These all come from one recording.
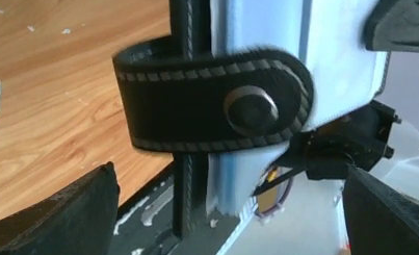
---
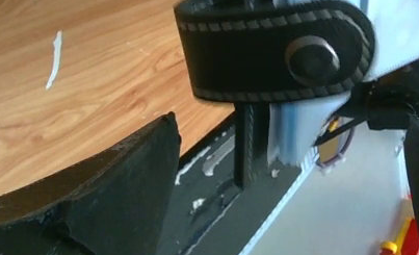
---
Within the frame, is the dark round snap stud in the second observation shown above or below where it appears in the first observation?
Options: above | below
above
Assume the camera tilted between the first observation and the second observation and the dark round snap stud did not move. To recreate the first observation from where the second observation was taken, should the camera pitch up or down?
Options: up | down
up
